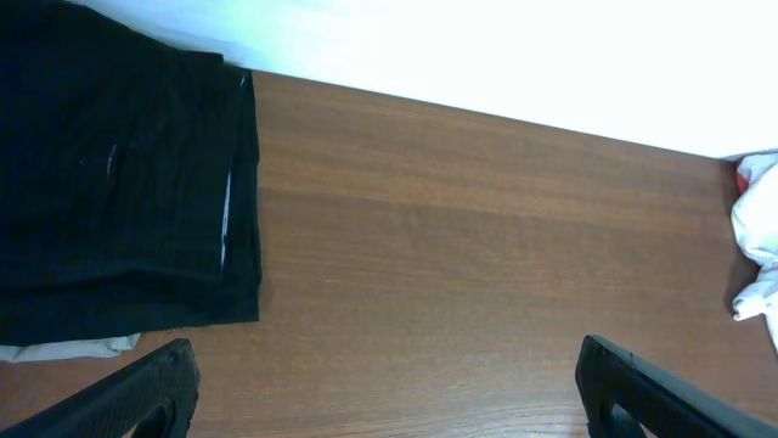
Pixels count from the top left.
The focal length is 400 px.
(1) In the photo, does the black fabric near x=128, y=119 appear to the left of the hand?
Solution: yes
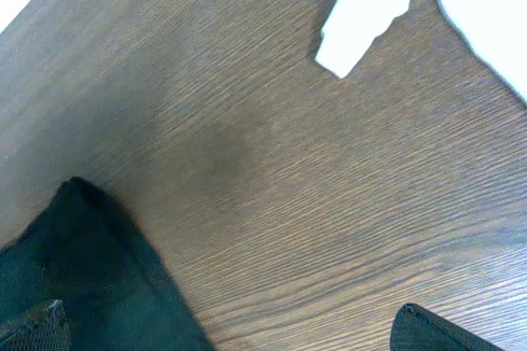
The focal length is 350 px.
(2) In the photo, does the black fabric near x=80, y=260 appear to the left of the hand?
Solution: yes
